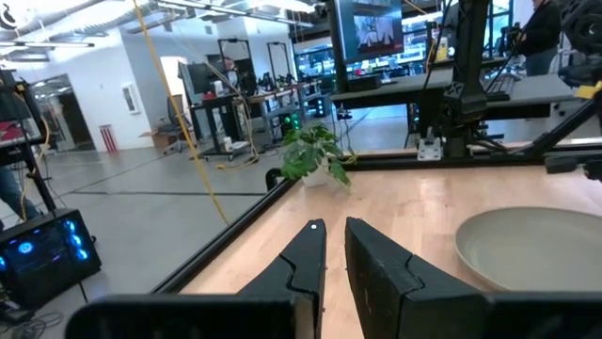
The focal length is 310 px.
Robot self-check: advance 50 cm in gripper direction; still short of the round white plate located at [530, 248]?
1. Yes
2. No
2

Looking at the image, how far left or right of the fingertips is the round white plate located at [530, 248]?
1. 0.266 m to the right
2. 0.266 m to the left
1

